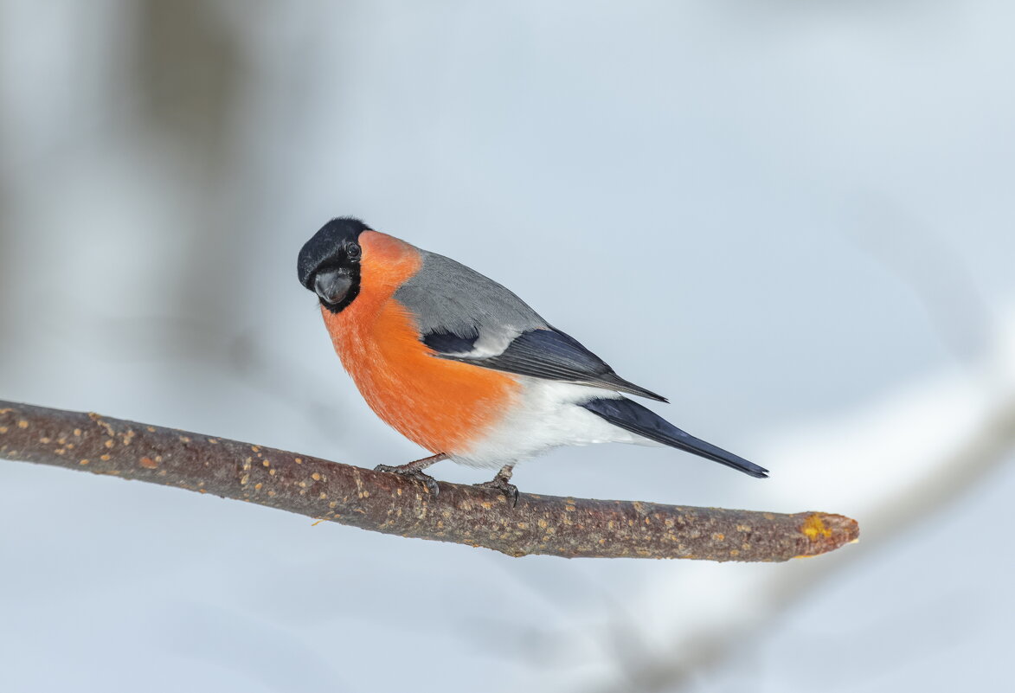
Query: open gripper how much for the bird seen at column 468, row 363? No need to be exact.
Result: About 0.06 m.
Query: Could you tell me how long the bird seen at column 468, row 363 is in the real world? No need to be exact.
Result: About 0.15 m.
